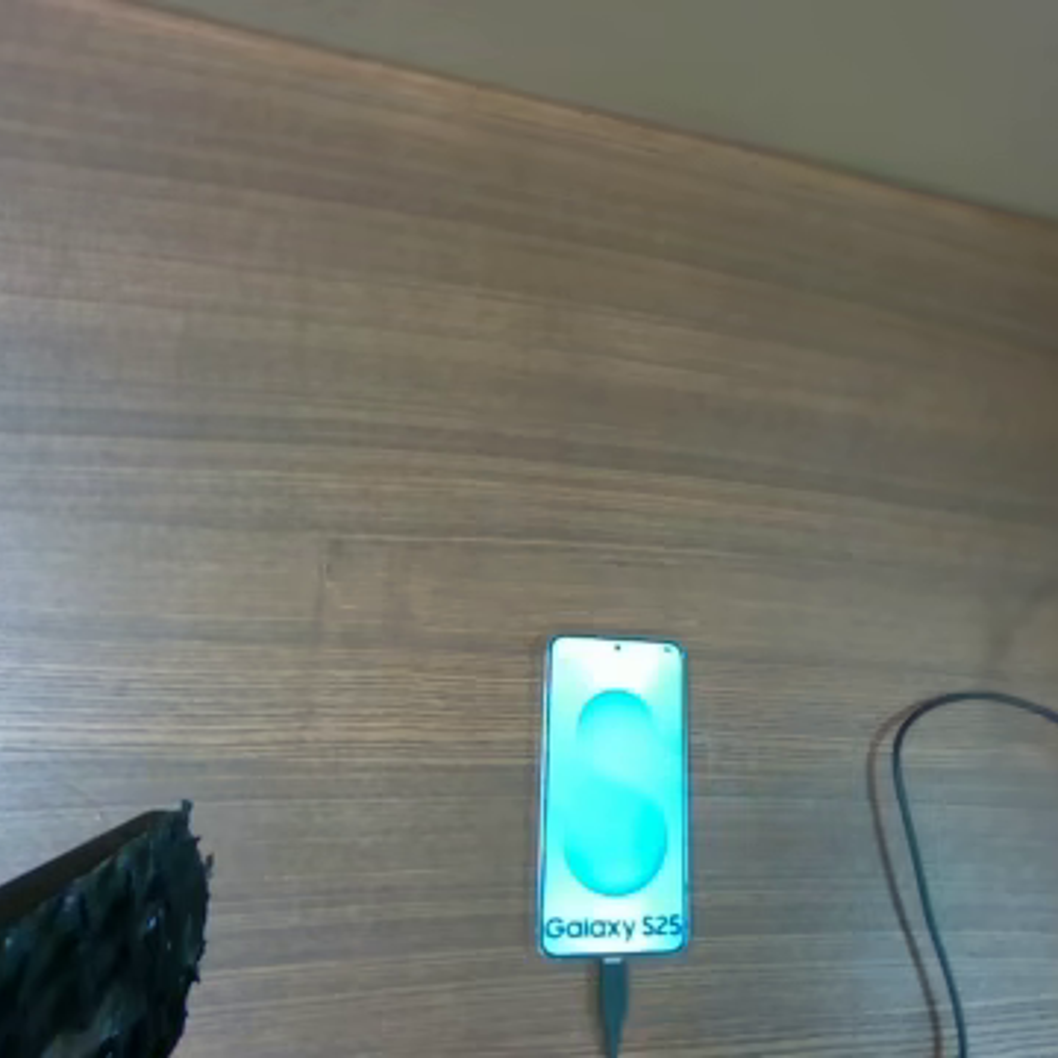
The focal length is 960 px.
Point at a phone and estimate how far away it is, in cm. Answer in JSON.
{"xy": [615, 736], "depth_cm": 46.0}
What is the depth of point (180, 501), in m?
0.43
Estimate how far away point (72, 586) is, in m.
0.41
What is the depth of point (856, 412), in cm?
57.8
